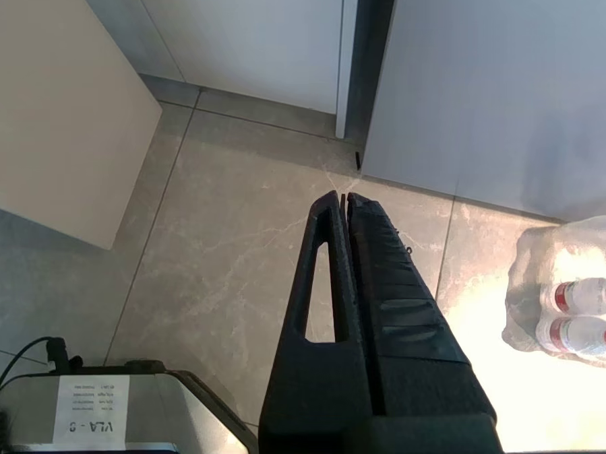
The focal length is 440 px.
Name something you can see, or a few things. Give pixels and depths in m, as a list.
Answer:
- grey tiled floor (228, 236): 0.899 m

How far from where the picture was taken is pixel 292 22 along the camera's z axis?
2.074 feet

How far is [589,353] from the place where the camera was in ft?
2.301

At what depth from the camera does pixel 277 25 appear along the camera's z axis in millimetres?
650

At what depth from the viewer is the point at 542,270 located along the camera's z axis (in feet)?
2.719

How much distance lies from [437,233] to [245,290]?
405 mm

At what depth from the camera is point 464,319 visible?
83.4cm

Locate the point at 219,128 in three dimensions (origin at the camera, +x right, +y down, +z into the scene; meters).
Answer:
(-0.182, -0.215, 0.944)

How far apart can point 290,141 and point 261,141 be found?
0.210 feet

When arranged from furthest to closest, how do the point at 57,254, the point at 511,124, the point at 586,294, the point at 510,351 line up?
the point at 57,254, the point at 510,351, the point at 586,294, the point at 511,124

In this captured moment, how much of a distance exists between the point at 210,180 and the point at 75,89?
311mm

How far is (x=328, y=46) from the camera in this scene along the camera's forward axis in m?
0.665

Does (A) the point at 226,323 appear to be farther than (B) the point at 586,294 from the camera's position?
Yes

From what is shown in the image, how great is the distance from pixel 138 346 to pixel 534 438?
2.550 feet

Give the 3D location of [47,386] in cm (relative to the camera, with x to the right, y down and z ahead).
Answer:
(-36.2, 22.7, 61.5)

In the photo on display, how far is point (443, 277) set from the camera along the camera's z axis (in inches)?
33.52

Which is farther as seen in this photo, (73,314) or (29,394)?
(73,314)

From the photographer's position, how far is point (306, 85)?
781 millimetres
